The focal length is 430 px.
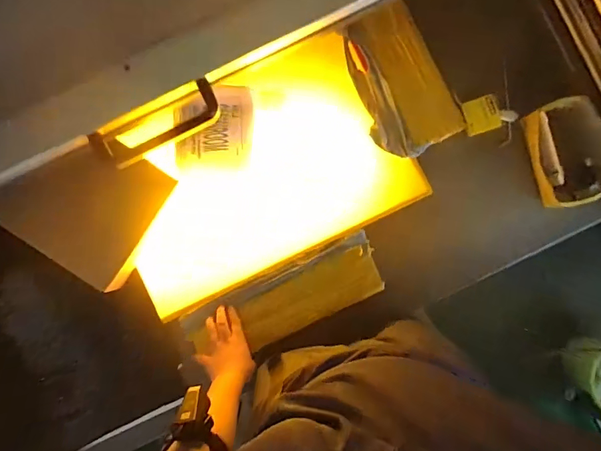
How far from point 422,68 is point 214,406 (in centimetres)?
74.8

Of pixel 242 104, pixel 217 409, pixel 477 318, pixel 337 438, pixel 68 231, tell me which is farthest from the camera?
pixel 477 318

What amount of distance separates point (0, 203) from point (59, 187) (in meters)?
0.086

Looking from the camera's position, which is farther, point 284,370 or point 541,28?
point 541,28

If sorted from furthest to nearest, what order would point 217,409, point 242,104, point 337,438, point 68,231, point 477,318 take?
point 477,318 → point 242,104 → point 68,231 → point 217,409 → point 337,438

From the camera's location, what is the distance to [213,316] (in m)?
0.865

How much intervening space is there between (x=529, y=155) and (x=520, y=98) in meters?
0.123

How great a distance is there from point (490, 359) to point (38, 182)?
0.974 metres

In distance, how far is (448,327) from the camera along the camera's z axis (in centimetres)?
103.3

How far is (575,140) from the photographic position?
2.849 ft

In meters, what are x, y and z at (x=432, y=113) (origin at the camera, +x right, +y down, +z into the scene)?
(0.273, -0.232, 0.895)

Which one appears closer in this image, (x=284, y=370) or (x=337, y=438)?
(x=337, y=438)

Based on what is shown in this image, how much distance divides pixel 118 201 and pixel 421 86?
644 millimetres

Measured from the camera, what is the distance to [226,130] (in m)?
0.845

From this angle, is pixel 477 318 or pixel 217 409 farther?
pixel 477 318

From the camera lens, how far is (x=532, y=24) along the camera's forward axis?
2.756 ft

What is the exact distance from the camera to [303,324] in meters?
0.857

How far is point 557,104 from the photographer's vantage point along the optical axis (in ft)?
2.840

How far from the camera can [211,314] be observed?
874 mm

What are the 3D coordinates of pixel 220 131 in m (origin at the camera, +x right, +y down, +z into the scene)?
(-0.156, -0.183, 0.842)

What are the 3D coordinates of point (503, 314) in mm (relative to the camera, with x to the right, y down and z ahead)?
(462, 202, 984)

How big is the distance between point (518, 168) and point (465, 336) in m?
0.402

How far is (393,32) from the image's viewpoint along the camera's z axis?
89.2 cm
